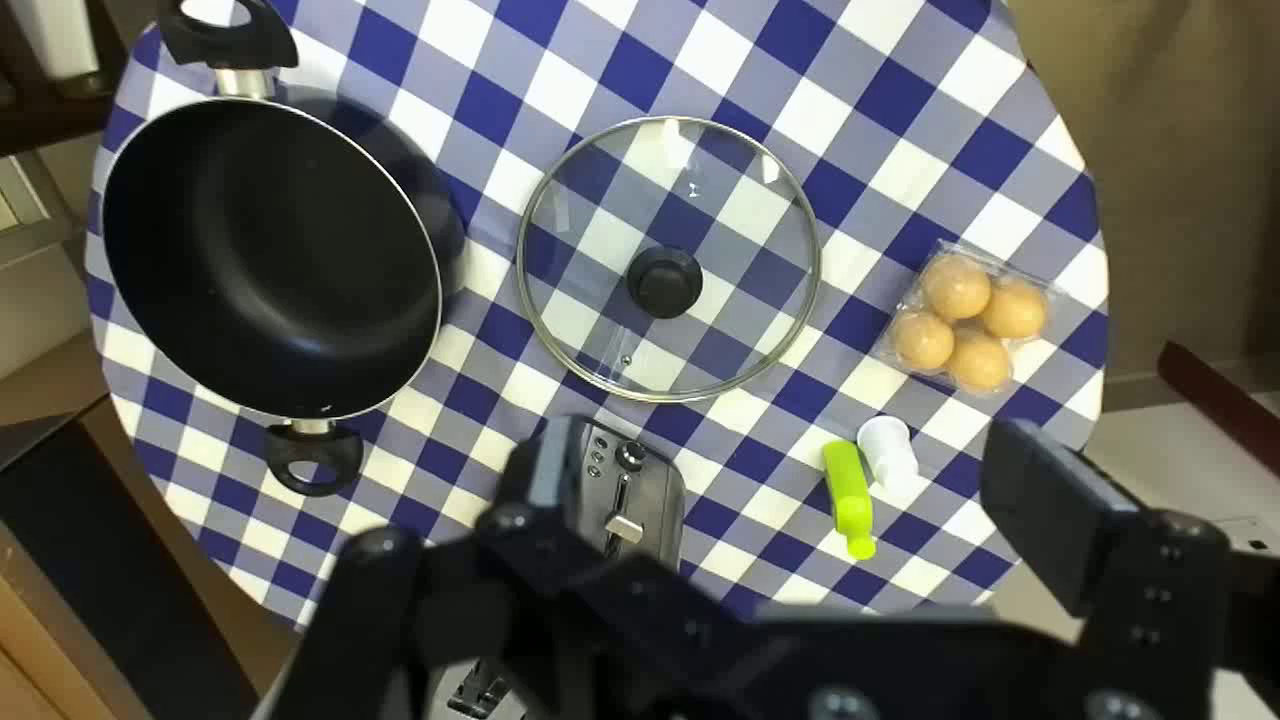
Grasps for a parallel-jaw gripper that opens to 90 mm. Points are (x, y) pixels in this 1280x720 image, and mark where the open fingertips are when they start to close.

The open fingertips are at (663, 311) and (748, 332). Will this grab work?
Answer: No

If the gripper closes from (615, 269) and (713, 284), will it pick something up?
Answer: Yes

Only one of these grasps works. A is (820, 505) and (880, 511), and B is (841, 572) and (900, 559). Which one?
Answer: A

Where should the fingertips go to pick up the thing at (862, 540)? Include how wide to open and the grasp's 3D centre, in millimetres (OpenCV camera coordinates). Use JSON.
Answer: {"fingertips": [[823, 522], [884, 507]], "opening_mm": 50, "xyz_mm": [176, 126, 605]}

